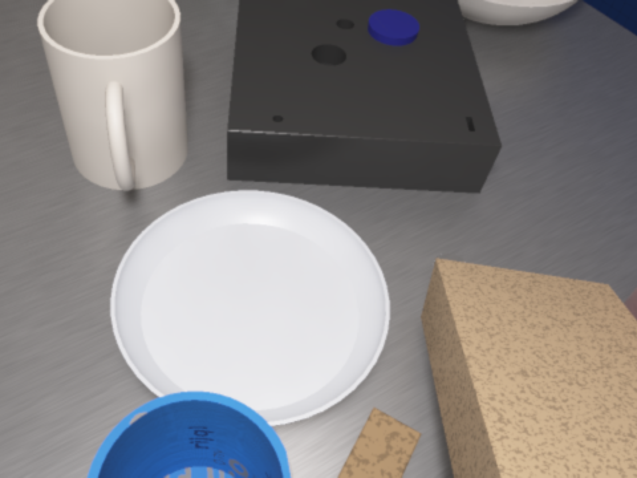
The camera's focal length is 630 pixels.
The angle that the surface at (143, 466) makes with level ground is 83 deg.
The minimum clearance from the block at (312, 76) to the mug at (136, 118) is 1.2 inches.
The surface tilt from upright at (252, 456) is 5 deg.
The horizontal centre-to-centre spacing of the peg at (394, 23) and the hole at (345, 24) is 1.4 inches.
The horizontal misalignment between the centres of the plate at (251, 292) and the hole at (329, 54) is 7.8 inches.
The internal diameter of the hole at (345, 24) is 0.5 inches.
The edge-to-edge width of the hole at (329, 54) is 1.0 inches.
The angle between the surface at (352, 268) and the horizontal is 39 deg.
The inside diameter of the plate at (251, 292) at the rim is 6.0 inches.
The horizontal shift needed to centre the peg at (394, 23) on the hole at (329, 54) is 2.4 inches.
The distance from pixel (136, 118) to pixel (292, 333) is 6.3 inches.
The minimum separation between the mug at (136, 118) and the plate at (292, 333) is 1.0 inches.
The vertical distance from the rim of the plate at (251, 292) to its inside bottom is 0.6 inches.
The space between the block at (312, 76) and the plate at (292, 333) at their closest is 1.1 inches.
